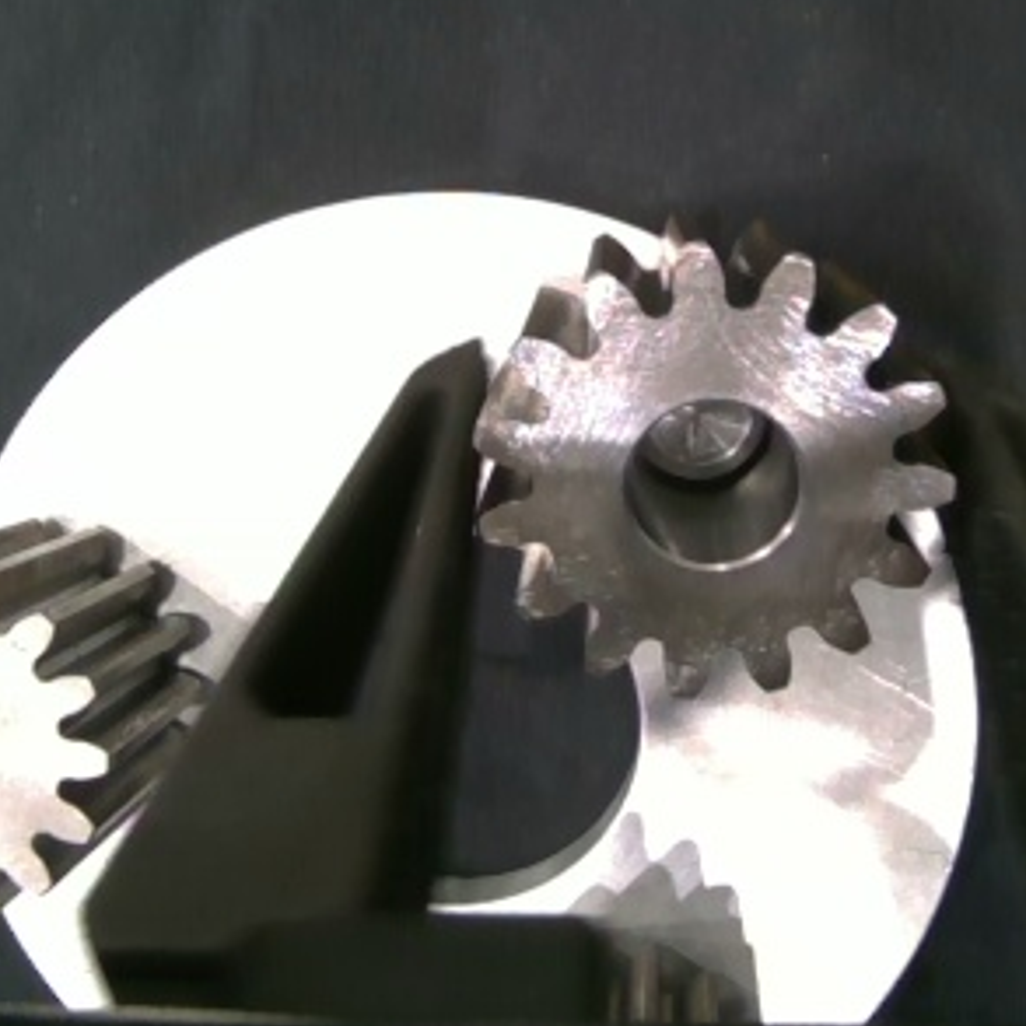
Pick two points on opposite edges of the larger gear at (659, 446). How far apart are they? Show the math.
Real span: about 3.8 cm
Edges: (496, 387), (894, 532)
Span in the image = sqrt((894 - 496)^2 + (532 - 387)^2) = 424 px
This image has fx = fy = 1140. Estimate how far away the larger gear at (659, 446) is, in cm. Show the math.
Distance from the camera = focal length * real span / span in the image = 1140 * 3.8 / 424 = 10.2 cm
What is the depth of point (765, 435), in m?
0.11
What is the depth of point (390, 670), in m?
0.08
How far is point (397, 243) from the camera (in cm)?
14.3
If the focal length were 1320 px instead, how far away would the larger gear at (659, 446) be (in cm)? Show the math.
Distance from the camera = focal length * real span / span in the image = 1320 * 3.8 / 424 = 11.8 cm
